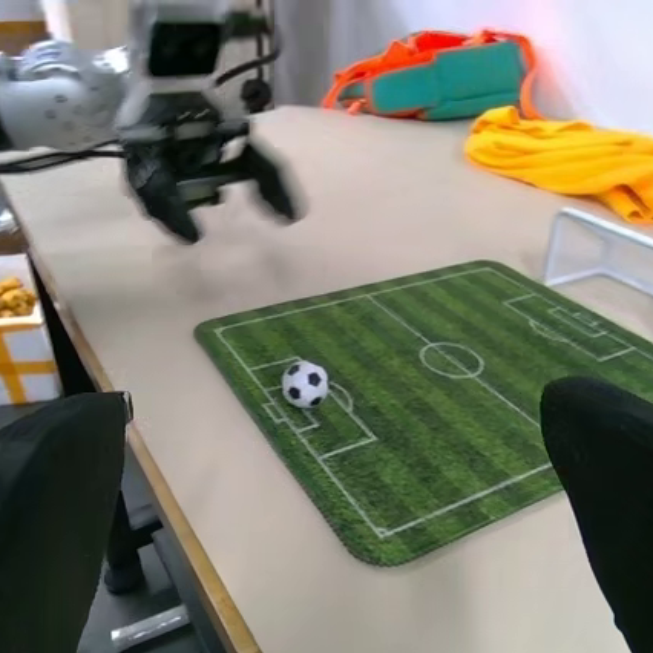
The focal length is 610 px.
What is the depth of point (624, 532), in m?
0.078
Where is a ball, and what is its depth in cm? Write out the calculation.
Location: (304, 379)
Opposite edges: (305, 362), (305, 408)
Apparent span = 408 − 362 = 46 px
Actual span ≈ 2.3 cm
Depth = focal length × actual span / apparent span = 610 × 2.3 / 46 = 30.5 cm
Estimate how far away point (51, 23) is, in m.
1.144
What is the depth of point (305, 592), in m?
0.212
